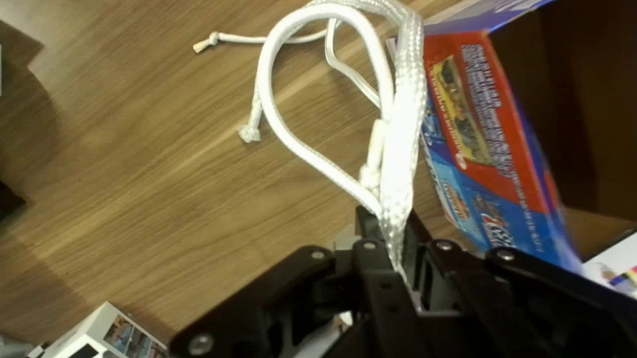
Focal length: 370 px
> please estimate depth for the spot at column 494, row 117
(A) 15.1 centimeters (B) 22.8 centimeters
(B) 22.8 centimeters
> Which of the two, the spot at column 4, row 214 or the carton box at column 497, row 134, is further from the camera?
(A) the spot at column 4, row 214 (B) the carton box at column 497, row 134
(A) the spot at column 4, row 214
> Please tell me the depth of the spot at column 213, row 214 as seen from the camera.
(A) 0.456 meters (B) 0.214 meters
(A) 0.456 meters
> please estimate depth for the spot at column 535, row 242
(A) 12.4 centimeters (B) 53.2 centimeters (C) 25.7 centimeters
(C) 25.7 centimeters
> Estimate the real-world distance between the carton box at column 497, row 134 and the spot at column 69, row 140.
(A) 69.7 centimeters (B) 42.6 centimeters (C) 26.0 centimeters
(B) 42.6 centimeters
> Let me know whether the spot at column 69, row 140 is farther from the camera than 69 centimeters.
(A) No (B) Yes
(A) No
